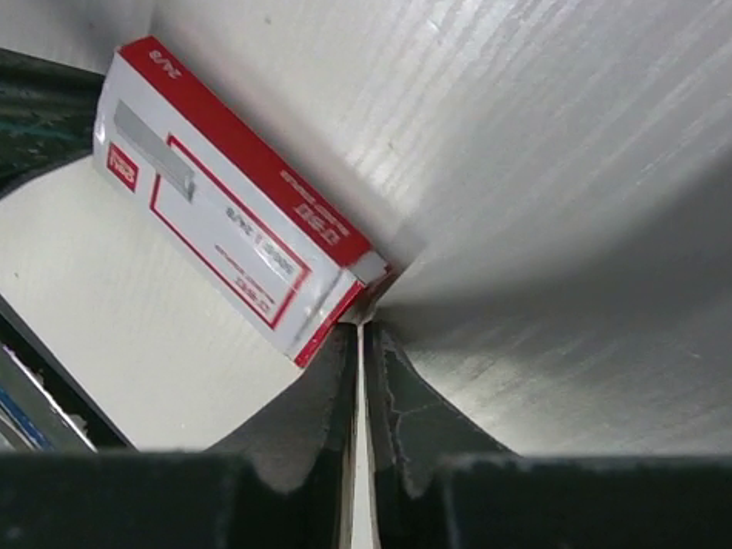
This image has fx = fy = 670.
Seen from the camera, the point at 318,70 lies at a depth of 124 mm.
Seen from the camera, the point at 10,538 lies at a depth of 32 mm.
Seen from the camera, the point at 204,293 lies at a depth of 190 mm.
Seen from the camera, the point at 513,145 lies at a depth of 107 mm.
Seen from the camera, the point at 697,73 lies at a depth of 86 mm.
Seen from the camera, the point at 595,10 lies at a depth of 89 mm.
